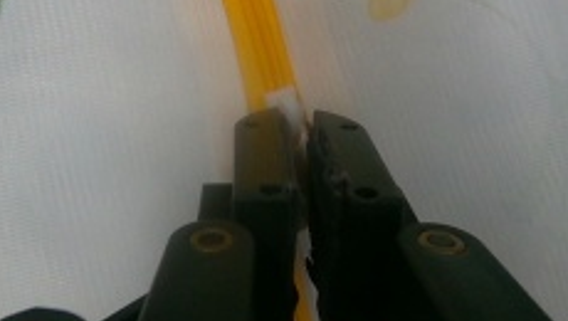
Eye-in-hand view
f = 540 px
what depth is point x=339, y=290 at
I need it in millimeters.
Maybe 79 millimeters.

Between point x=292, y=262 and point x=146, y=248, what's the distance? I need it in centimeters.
Roughly 4.2 centimeters in a straight line.

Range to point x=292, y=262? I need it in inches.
Depth: 3.1 inches.

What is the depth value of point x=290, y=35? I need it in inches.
Roughly 4.0 inches.

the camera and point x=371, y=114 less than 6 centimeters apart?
no

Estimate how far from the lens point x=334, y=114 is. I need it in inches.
3.9 inches or so.

